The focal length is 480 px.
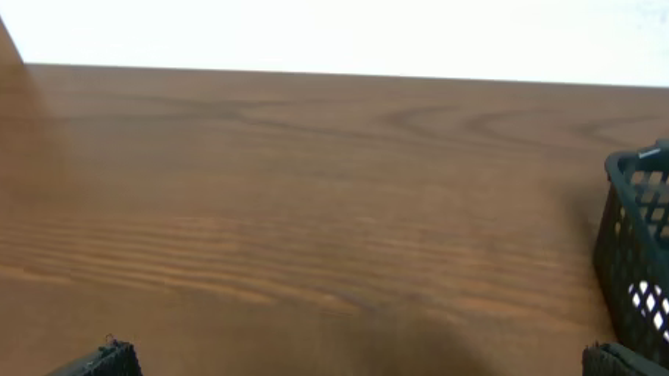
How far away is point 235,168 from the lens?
47.2 centimetres

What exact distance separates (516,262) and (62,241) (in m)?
0.370

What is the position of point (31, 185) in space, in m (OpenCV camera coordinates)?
(-0.289, -0.002, 0.468)

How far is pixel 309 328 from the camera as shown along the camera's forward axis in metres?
0.326

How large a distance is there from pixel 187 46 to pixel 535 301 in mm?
516

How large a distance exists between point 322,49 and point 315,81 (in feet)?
0.131

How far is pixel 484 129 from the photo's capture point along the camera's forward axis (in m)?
0.498

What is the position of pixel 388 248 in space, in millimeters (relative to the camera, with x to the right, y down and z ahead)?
(44, 49, 377)

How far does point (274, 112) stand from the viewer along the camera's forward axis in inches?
21.55

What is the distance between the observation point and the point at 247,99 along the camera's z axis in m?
0.574

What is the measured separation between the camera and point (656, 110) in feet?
1.675

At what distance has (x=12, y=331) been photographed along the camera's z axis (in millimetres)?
339

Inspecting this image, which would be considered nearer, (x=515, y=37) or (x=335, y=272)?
(x=335, y=272)

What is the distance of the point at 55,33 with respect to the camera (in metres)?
0.645

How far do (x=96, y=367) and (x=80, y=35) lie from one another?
26.42 inches

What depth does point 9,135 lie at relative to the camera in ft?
1.774

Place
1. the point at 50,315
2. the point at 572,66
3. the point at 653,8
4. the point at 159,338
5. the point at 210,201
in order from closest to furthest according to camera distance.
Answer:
the point at 159,338
the point at 50,315
the point at 210,201
the point at 653,8
the point at 572,66

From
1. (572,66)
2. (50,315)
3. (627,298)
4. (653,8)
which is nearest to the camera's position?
(627,298)

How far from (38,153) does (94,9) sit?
214 mm

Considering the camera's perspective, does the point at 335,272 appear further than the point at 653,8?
No

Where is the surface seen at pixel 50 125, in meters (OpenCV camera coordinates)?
(-0.319, -0.070, 0.553)

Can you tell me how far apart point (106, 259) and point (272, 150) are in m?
0.185

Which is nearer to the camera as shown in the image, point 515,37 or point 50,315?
point 50,315
